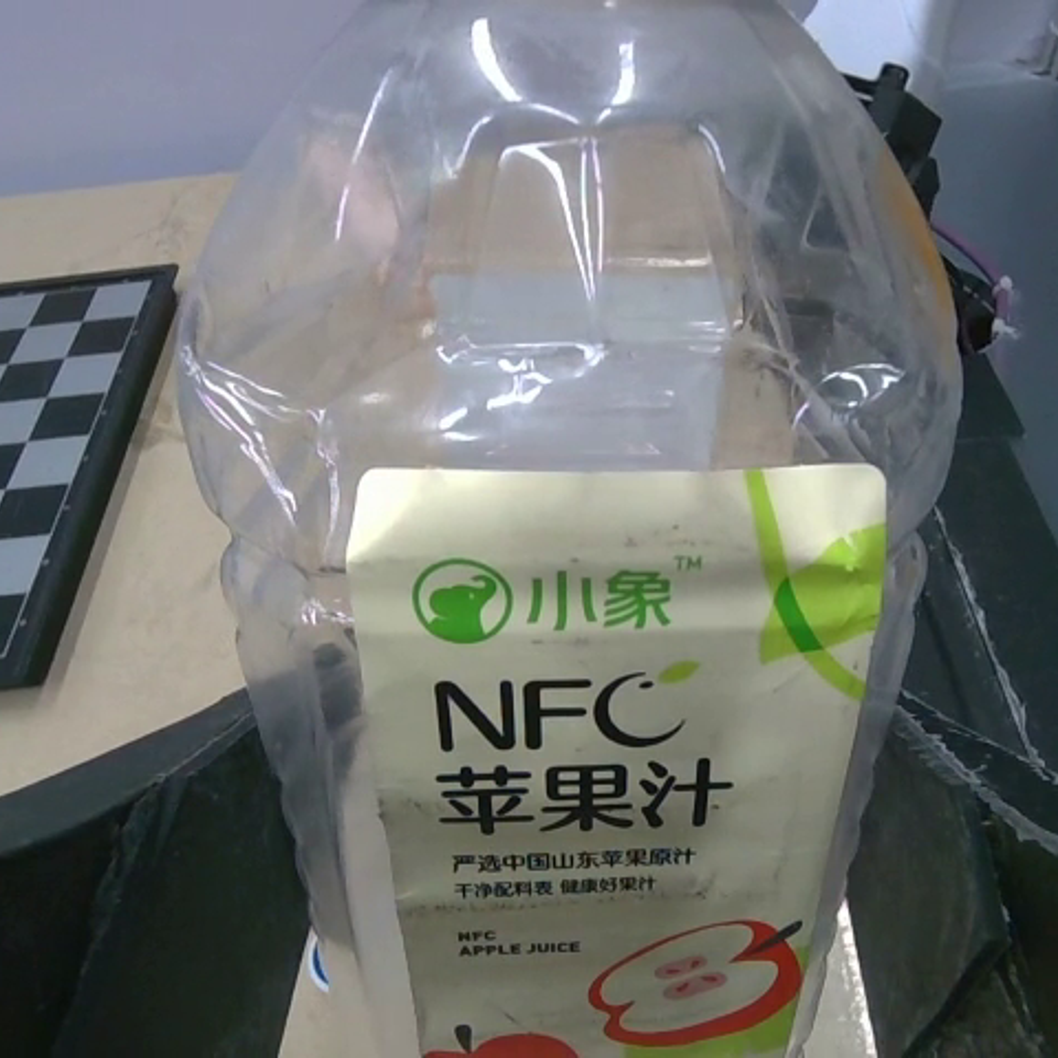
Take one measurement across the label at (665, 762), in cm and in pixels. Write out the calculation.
True span ≈ 5.0 cm
Opposite edges: (373, 762), (847, 762)
Span in pixels = 847 - 373 = 474 px
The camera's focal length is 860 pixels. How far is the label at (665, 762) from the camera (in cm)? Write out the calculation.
Depth = focal length · true span / span in pixels = 860 · 5.0 / 474 = 9.1 cm
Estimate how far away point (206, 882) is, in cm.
9.5
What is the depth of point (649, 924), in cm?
10.2
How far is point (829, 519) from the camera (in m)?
0.080
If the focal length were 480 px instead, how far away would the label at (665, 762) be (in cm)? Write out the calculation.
Depth = focal length · true span / span in pixels = 480 · 5.0 / 474 = 5.1 cm
